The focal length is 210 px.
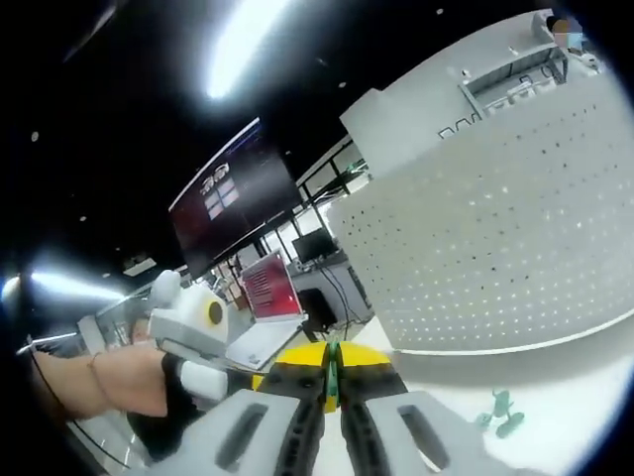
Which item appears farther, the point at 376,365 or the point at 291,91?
the point at 291,91

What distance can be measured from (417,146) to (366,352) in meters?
2.777

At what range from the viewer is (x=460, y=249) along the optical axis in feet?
0.857

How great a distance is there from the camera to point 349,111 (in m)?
2.617

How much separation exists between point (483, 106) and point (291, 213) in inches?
98.52

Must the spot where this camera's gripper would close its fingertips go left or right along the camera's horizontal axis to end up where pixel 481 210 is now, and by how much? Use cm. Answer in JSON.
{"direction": "right", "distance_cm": 18.8}

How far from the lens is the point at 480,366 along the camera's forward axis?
0.252 metres

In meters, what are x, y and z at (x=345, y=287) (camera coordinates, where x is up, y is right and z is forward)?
(-0.538, 0.195, 2.563)

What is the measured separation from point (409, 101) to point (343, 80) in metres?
0.889

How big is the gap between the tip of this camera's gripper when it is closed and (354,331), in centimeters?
248.1

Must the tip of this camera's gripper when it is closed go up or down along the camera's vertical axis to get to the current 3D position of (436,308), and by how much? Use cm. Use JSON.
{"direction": "down", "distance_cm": 6.0}

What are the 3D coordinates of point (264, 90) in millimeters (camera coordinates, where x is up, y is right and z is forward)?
(1624, -696, 1712)

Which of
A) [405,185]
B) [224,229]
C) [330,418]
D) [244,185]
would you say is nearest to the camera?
[405,185]

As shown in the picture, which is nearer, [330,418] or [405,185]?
[405,185]

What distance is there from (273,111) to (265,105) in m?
0.185

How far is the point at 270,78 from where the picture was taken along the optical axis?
1577 millimetres

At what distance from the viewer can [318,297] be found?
2.630m

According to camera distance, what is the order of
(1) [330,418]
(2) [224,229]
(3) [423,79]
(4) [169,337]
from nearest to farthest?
(4) [169,337] → (1) [330,418] → (2) [224,229] → (3) [423,79]

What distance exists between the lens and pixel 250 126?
1.865 feet

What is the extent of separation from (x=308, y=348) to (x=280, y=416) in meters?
0.048

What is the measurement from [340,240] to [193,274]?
674 mm

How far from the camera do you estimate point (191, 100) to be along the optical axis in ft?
4.302

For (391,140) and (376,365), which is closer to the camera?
(376,365)

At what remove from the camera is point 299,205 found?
0.569m

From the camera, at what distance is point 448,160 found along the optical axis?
8.95 inches

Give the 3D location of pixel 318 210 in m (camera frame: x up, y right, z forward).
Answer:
(0.772, -0.258, 4.876)

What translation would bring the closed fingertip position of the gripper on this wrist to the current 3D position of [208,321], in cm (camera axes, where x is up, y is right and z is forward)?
(-1.5, -12.0, 2.9)
